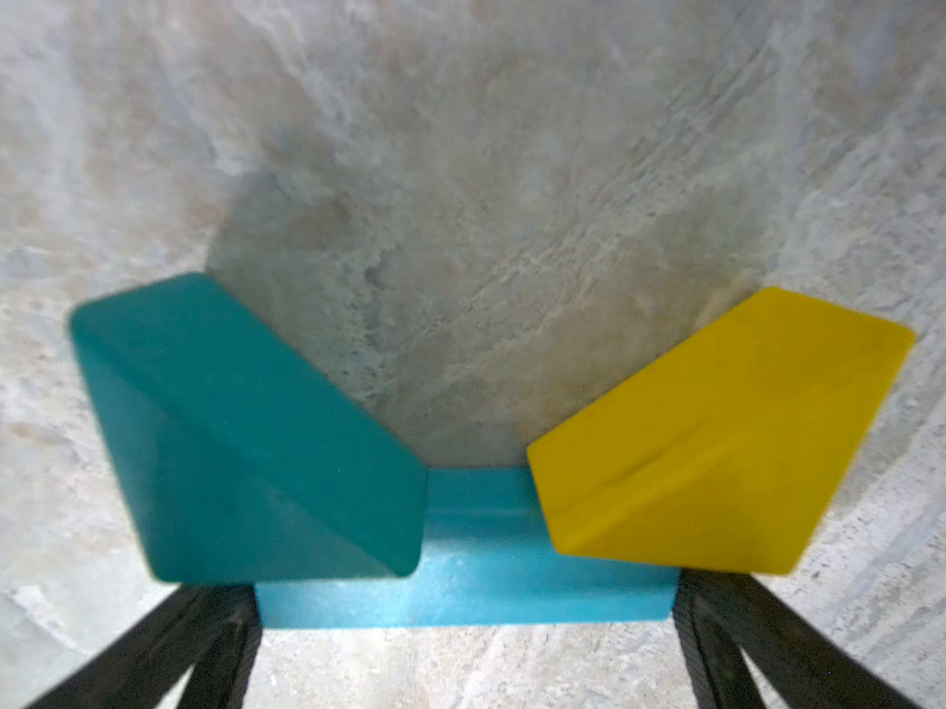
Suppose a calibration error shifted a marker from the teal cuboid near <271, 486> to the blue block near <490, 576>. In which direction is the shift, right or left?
right
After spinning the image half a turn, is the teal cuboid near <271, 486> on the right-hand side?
yes
